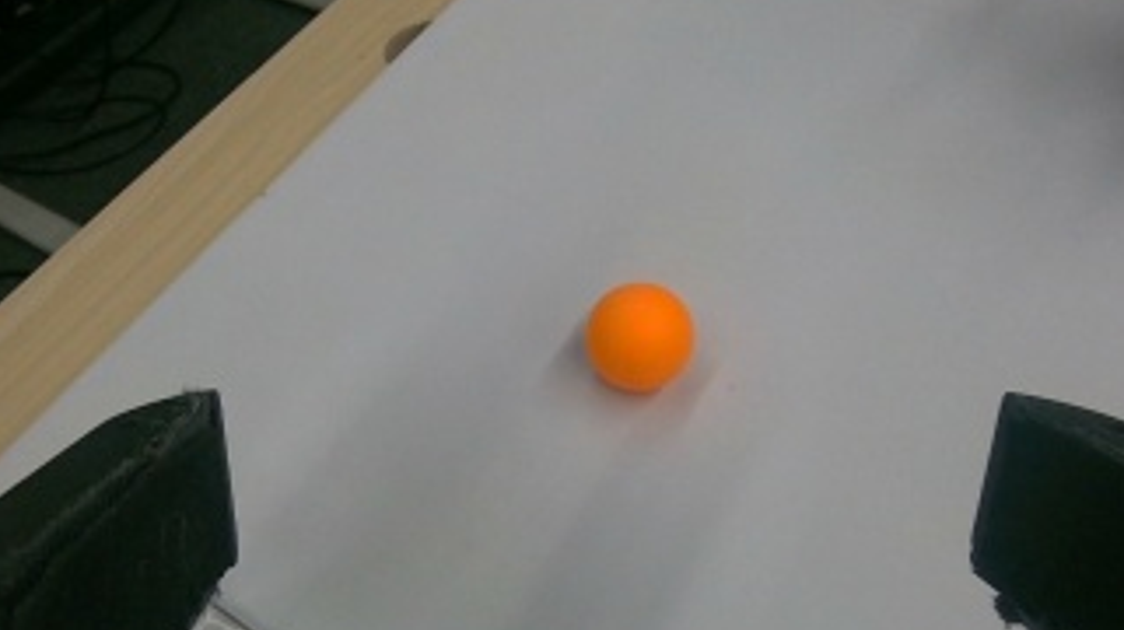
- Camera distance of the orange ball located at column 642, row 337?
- 27.4cm.
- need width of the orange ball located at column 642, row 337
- 3.8cm.
